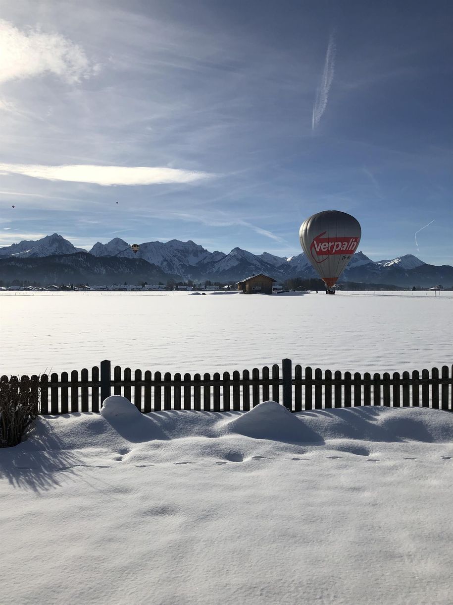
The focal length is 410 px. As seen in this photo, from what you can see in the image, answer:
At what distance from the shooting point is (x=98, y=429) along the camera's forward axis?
6152mm

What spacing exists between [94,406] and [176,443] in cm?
202

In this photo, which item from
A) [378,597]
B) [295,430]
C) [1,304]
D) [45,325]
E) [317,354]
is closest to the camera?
[378,597]

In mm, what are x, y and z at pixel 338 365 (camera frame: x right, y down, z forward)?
(3179, 1780, 11750)

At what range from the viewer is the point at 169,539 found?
11.4 ft

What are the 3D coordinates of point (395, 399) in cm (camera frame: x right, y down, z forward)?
(302, 174, 738)

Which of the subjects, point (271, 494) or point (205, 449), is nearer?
point (271, 494)

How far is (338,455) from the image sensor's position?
214 inches

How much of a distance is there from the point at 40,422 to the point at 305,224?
5822 centimetres

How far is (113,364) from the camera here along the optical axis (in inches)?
473

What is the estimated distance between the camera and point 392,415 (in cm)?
662

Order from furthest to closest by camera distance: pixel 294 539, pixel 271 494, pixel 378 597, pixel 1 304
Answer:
pixel 1 304, pixel 271 494, pixel 294 539, pixel 378 597

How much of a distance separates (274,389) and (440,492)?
11.0ft

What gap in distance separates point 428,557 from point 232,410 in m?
4.39

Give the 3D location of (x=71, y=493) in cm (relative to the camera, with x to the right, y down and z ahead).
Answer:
(-163, 201, 436)

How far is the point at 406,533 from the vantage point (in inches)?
141

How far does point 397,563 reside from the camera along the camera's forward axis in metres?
3.20

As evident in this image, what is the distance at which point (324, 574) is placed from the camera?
3070mm

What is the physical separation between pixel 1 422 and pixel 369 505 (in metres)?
4.85

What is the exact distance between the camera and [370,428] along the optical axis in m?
6.39

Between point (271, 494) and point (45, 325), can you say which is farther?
point (45, 325)

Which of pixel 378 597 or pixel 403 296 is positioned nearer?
pixel 378 597

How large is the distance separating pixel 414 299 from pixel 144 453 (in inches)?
2540
